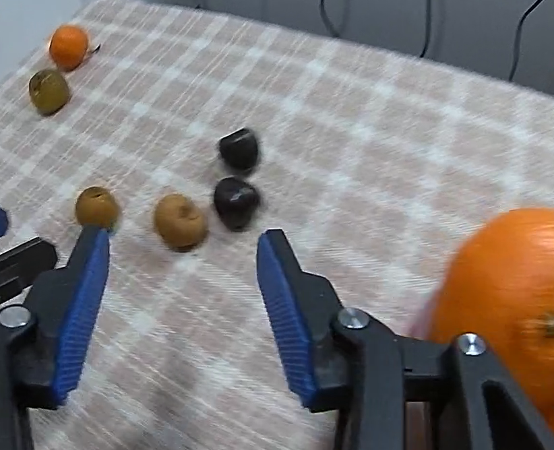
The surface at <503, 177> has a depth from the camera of 22.1 cm.
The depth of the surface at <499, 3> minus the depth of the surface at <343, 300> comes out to 15.8 cm.
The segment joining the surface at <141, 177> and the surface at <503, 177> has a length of 22.1 cm.
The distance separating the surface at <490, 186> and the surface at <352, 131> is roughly 9.2 cm.
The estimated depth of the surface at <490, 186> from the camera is 21.9 cm.
